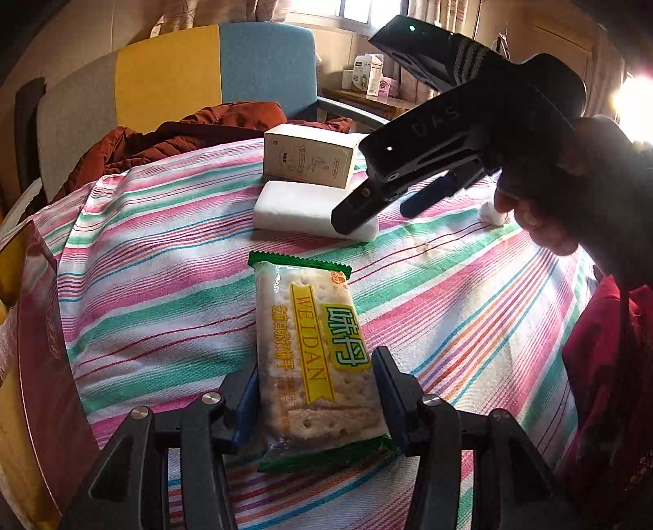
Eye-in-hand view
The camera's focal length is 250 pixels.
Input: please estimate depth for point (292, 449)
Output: 7.7 centimetres
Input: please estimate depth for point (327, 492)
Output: 7.8 centimetres
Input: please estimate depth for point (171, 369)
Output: 10.6 centimetres
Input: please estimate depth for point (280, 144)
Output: 23.0 centimetres
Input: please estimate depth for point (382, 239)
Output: 20.0 centimetres
